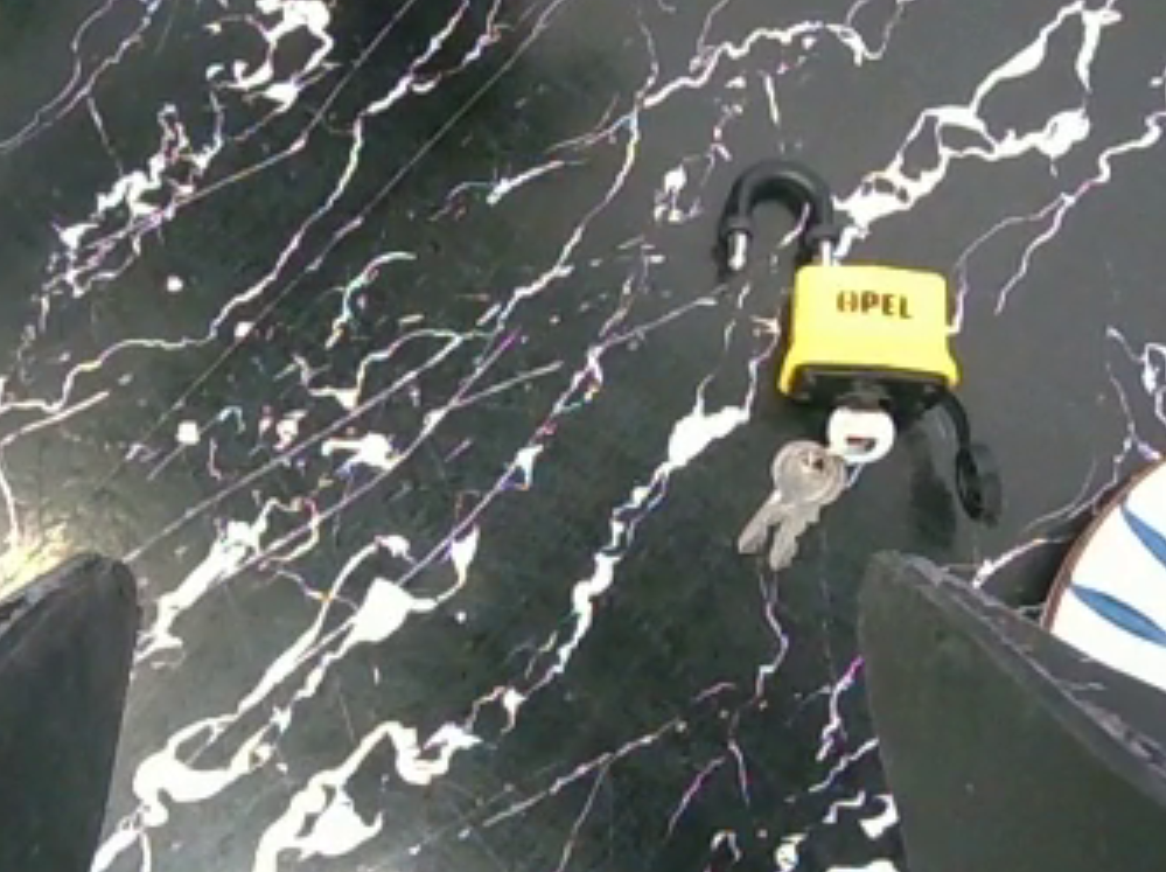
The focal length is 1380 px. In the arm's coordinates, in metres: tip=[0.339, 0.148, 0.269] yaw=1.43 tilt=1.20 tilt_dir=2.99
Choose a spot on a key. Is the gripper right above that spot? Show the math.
Key: at (807, 474)
Going straight down, the gripper lands at: (484, 754)
Offset right in the picture ≈ 0.097 m
Offset up in the picture ≈ 0.081 m
Picture right, in the arm's axes = (cos(yaw), sin(yaw)) = (cos(1.43), sin(1.43)) = (0.140, 0.990)
Picture up, in the arm's axes = (-sin(yaw), cos(yaw)) = (-0.990, 0.140)
Move = offset right × picture right + offset up × picture up = 0.097 × (0.140, 0.990) + 0.081 × (-0.990, 0.140) = (-0.067, 0.107) m
Target = tip + move = (0.339, 0.148) + (-0.067, 0.107) = (0.272, 0.255) m
Length of the move = √((-0.067)² + 0.107²) = 0.126 m
Lined up (within 0.02 m)? 0.126 ≥ 0.02, so no
